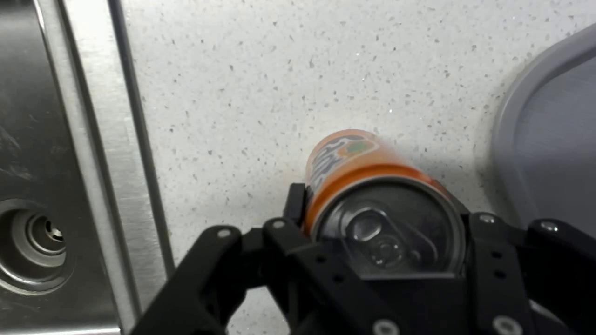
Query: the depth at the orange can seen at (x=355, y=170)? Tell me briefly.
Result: 13.1 centimetres.
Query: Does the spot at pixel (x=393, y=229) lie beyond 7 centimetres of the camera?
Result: Yes.
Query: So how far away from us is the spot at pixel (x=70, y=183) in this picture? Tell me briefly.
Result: 34.9 centimetres.
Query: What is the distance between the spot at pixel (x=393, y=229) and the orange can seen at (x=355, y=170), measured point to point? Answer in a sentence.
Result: They're about 2.6 centimetres apart.
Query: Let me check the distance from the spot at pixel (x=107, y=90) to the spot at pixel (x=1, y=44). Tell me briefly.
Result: Just about 19.7 centimetres.
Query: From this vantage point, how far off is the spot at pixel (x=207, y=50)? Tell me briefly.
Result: Estimated at 20.5 centimetres.
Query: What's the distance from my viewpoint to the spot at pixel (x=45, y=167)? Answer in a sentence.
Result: The spot at pixel (x=45, y=167) sits about 34.6 centimetres away.
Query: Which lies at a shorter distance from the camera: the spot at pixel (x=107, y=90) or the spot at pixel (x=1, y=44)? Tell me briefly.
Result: The spot at pixel (x=107, y=90), it seems.
